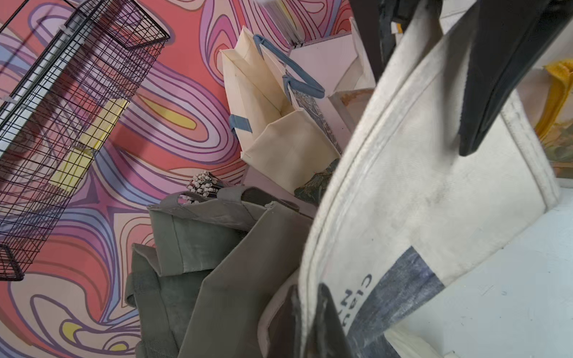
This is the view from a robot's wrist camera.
**Question:** What's the depth of the point at (326, 259) in this frame? No need to be exact.
**Answer:** Looks like 95 mm.

**Question:** Which of the point at (556, 186) and the point at (352, 204) is the camera farther from?
**Answer:** The point at (556, 186), by depth.

**Question:** Is the point at (257, 91) or is the point at (207, 214) the farther one from the camera?
**Answer:** Probably the point at (257, 91).

**Question:** Let me know the depth of the point at (389, 278). No need to be exact.
**Answer:** The camera is 144 mm from the point at (389, 278).

**Question:** How far apart, point to point, are the point at (257, 91) and the point at (349, 290)? No need to be exact.
**Answer:** Somewhere around 547 mm.

**Question:** 200 mm — is the point at (349, 290) closer than that to the camera? (yes/no)
**Answer:** yes

**Question:** I need the actual distance from the point at (326, 259) to the point at (352, 204), not the on-screen one. No need to be exact.
**Answer:** Close to 24 mm.

